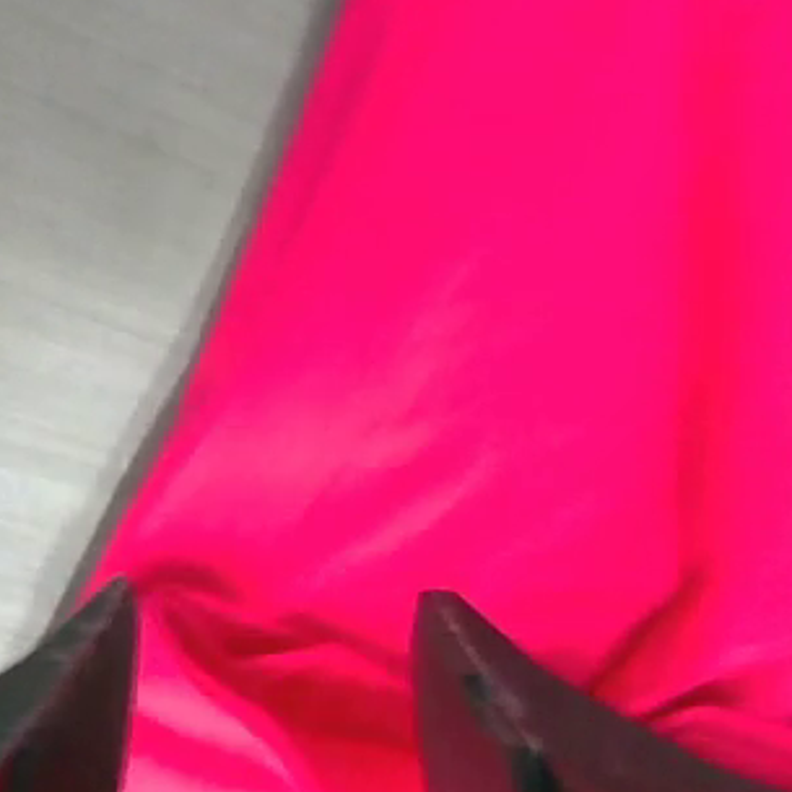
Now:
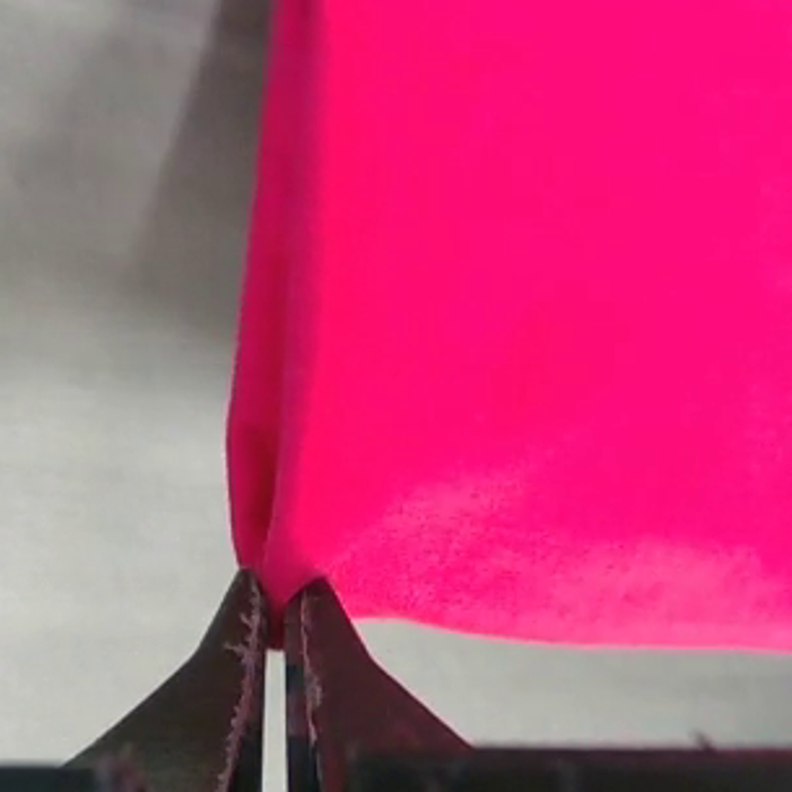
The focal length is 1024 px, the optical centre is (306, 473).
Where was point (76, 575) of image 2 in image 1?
out of view
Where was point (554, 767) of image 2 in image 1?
on the gripper
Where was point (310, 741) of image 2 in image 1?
on the gripper
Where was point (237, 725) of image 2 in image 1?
on the gripper
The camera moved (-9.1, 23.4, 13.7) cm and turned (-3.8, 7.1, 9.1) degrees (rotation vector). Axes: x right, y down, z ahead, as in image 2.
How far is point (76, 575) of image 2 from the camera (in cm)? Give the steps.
In image 1: out of view, so can't triangulate
Depth ≈ 20.9 cm
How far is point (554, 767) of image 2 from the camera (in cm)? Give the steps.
In image 1: it moves with the camera, so can't triangulate
Depth ≈ 3.5 cm
